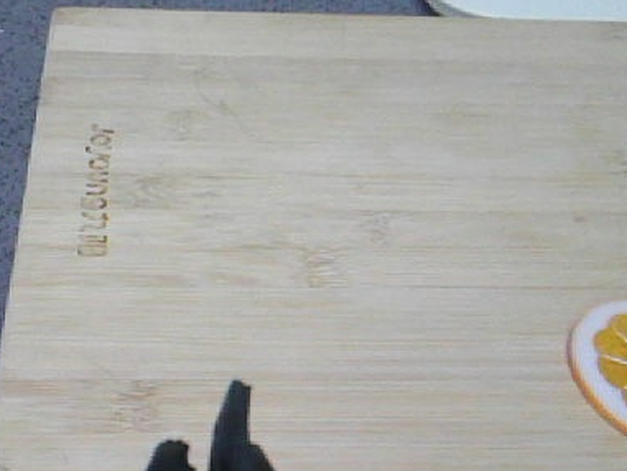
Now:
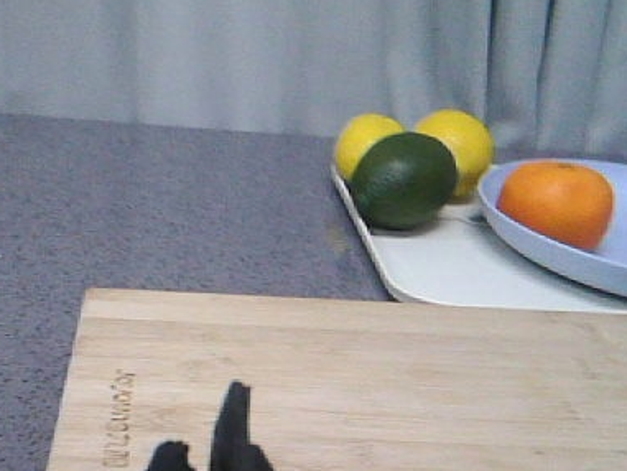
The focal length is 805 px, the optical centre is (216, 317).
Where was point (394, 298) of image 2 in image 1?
[429, 9]
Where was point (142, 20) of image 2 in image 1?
out of view
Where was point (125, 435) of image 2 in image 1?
[103, 214]
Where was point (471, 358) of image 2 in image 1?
[513, 93]
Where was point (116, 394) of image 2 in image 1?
[91, 159]
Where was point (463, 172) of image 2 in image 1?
out of view
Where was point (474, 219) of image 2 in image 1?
out of view
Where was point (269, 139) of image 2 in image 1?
out of view
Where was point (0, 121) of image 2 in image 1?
out of view
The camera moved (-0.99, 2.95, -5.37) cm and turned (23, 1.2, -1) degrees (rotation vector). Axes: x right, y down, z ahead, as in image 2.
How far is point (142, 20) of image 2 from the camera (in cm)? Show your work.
Match in image 1: out of view, so can't triangulate
Depth ≈ 75.1 cm
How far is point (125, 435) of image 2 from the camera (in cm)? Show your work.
Match in image 1: (103, 214)
Lens distortion: small
Without the rotation = (103, 214) rotated by (-23, -1.2, 1) degrees = (81, 541)
Disparity in y = 541 - 435 = 106 px
Pixels from centre = 541 - 317 = 224 px
Depth = (focal length · move down - pixels from centre · move ahead) / disparity = (805 · 2.95 - 224 · (-5.37)) / 106 = (2374.75 - (-1202.88)) / 106 = 3577.63 / 106 = 33.8 cm
